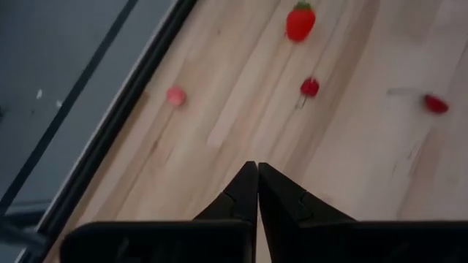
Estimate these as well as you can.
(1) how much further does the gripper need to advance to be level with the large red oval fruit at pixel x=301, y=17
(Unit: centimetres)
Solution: Approximately 26.8 cm.
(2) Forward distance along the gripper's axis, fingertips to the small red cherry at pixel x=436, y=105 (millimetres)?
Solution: 190 mm or so.
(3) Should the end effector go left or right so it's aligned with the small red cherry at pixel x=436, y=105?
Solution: Right, as far as I can tell.
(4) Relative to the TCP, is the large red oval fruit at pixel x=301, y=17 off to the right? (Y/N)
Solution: Y
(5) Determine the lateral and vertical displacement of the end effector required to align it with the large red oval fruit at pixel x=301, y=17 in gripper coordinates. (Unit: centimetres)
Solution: It's 8.1 cm right and 9.7 cm up in the gripper's frame.
